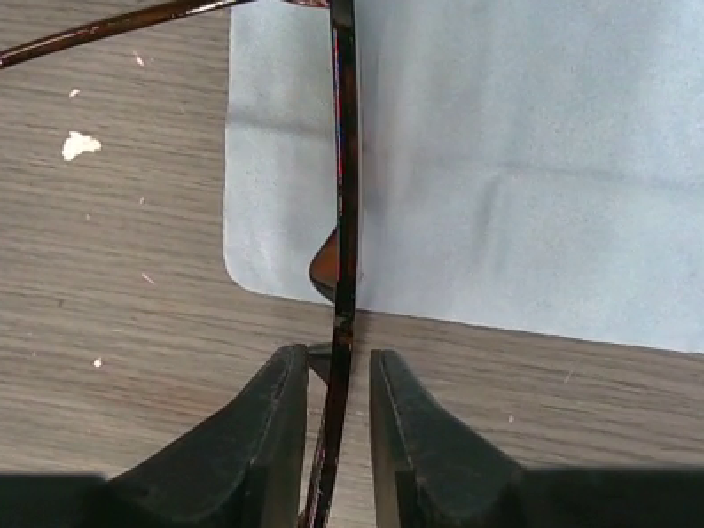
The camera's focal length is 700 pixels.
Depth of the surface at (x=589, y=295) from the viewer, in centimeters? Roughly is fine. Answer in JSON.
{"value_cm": 17}
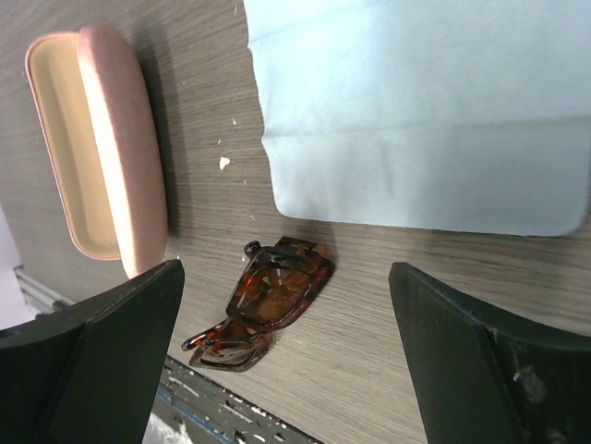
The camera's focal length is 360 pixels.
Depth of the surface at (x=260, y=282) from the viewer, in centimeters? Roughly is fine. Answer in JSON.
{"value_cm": 19}
